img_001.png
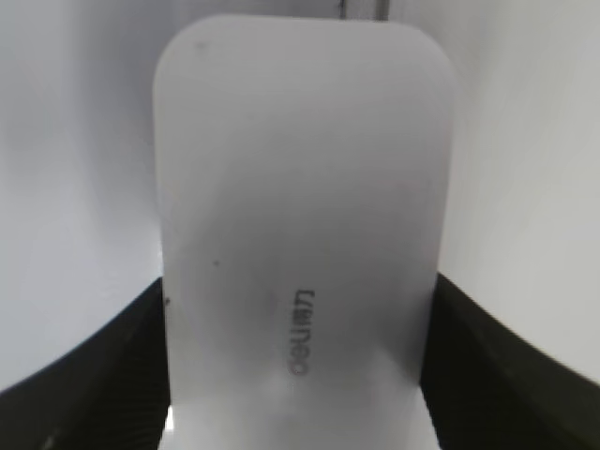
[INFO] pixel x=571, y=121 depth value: 18 centimetres
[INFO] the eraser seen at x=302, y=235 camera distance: 10 centimetres
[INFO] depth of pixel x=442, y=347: 10 centimetres
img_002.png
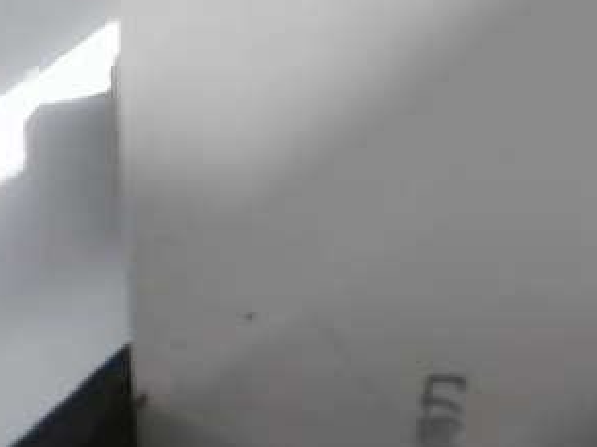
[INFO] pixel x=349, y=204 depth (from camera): 10 centimetres
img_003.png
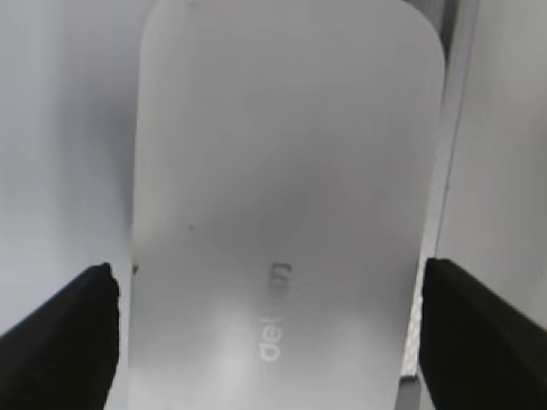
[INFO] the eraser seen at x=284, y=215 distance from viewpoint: 12 centimetres
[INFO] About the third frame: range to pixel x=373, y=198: 12 centimetres
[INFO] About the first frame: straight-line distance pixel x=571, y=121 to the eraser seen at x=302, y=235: 14 centimetres
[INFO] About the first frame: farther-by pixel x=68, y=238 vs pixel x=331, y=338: 5 centimetres
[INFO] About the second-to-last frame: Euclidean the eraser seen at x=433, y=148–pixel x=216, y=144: 2 centimetres
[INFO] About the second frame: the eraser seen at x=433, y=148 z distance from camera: 9 centimetres
